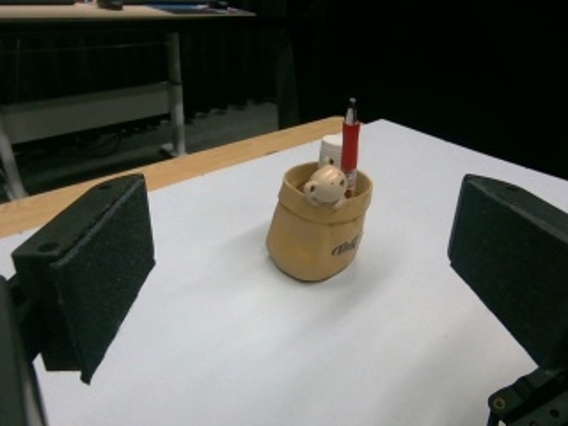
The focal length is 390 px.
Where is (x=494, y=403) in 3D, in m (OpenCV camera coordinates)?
(0.102, 0.093, 0.188)

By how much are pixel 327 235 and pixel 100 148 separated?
6.900ft

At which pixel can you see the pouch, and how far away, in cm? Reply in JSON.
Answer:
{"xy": [316, 240], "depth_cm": 30.1}

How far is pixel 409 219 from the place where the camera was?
1.402ft

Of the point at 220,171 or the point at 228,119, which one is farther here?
the point at 228,119

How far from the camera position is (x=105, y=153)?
2032 millimetres

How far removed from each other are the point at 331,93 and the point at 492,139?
637 millimetres

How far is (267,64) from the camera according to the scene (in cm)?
284.2

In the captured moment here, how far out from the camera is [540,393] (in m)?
0.181

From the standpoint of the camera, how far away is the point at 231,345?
264 millimetres

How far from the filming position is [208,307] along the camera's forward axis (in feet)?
0.952

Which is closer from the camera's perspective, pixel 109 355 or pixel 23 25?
pixel 109 355

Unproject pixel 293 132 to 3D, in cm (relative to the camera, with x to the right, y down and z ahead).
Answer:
(1.7, -14.3, 68.0)

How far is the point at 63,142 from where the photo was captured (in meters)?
2.016

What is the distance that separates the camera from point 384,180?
503mm

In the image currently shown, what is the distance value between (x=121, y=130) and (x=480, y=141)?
6.248 feet

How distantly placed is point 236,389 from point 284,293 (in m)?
0.092

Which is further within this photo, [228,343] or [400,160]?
[400,160]
